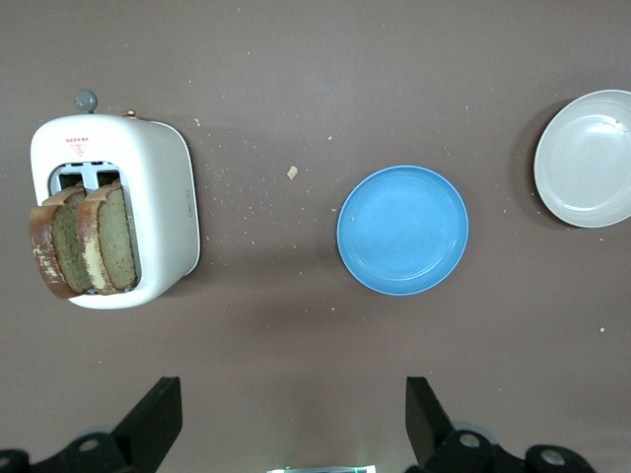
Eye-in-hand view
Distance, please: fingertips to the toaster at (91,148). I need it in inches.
Around 14.7 in
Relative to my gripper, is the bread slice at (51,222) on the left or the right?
Left
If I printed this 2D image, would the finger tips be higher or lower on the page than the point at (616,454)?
Higher
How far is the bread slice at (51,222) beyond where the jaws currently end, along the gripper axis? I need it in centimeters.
Around 19.9 cm
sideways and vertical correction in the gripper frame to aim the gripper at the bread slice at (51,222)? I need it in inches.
9.5 in left; 2.5 in up
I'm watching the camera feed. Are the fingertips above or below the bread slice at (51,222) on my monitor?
Below
